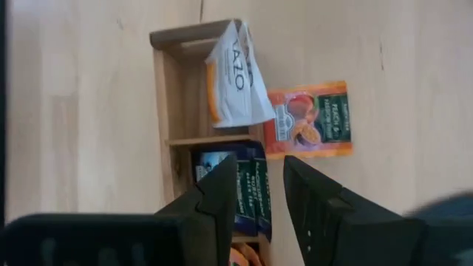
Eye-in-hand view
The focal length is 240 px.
what is distance of the orange-red packet seen at (307,132) to the camera
(1) 98 millimetres
(2) 471 millimetres
(3) 1034 millimetres
(4) 215 millimetres
(4) 215 millimetres
what is distance of the white packet printed TAZO to the camera
(1) 81 millimetres
(2) 160 millimetres
(2) 160 millimetres
What's your best estimate of how long the white packet printed TAZO is?
(1) 15 millimetres
(2) 64 millimetres
(3) 7 millimetres
(4) 31 millimetres
(2) 64 millimetres
